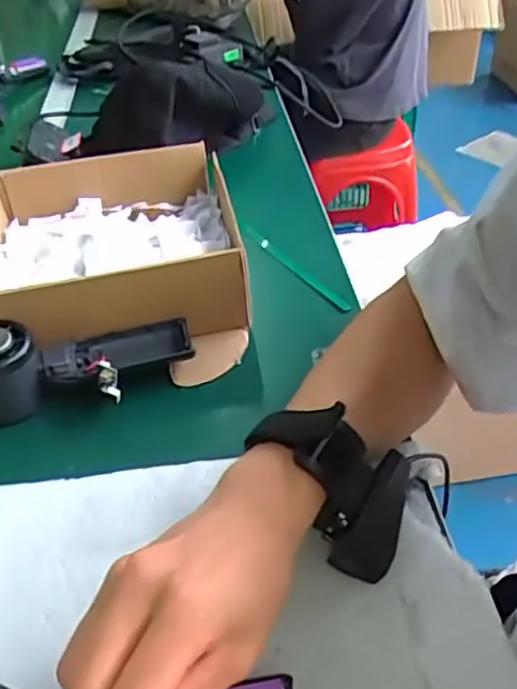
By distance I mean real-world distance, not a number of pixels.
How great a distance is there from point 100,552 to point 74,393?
13.8 centimetres

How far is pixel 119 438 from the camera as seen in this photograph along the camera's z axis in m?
0.459

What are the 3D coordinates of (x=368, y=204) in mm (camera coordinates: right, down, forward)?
(318, -403, 1945)

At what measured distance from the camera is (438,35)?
1708 millimetres

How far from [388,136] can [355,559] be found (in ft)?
4.356

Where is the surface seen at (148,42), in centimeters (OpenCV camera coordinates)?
(-17.5, -47.9, 106.7)

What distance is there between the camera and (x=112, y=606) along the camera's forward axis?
0.825 feet

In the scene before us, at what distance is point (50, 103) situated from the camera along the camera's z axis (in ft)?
3.456

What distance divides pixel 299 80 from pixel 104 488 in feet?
2.736

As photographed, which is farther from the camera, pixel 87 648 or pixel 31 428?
pixel 31 428

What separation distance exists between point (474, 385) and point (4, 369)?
0.300m

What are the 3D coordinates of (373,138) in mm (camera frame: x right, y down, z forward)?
(253, -455, 1494)

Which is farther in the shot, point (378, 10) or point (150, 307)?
point (378, 10)

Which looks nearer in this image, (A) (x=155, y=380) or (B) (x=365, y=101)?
(A) (x=155, y=380)

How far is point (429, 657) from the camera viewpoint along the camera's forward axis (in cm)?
31.8

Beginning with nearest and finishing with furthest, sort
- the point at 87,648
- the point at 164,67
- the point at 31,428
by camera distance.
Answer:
the point at 87,648 → the point at 31,428 → the point at 164,67

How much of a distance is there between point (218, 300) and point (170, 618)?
0.300m

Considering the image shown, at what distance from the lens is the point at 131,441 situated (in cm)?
46.0

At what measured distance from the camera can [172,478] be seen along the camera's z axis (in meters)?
0.405

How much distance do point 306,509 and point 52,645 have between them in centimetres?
14.7

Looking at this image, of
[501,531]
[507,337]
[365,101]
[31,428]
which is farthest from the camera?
[365,101]

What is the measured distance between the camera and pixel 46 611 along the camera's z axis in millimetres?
343

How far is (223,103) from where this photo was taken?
787mm
